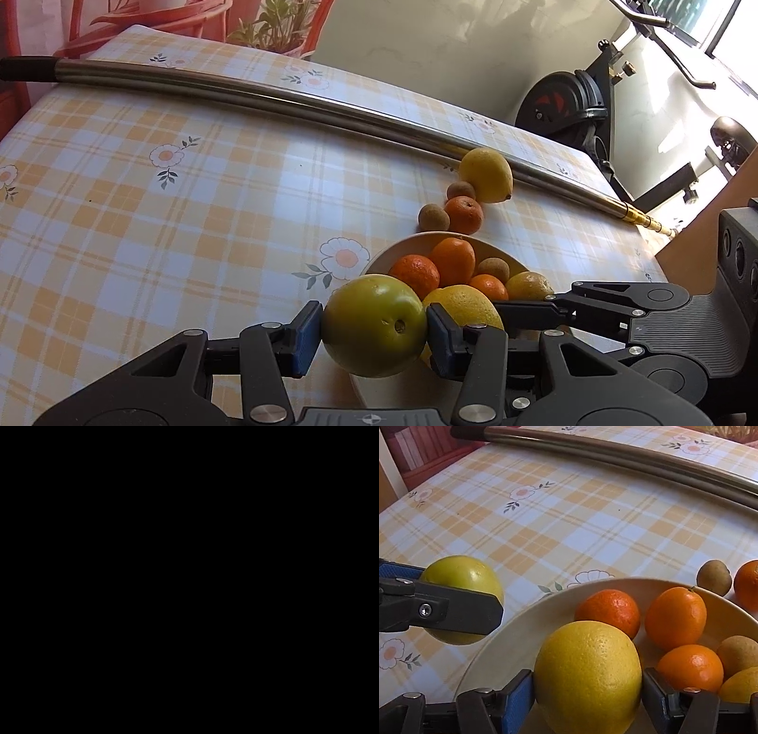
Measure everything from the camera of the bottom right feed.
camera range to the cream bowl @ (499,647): 20.0 centimeters
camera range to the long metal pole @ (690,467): 30.7 centimeters
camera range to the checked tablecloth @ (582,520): 31.3 centimeters
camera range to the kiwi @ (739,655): 15.9 centimeters
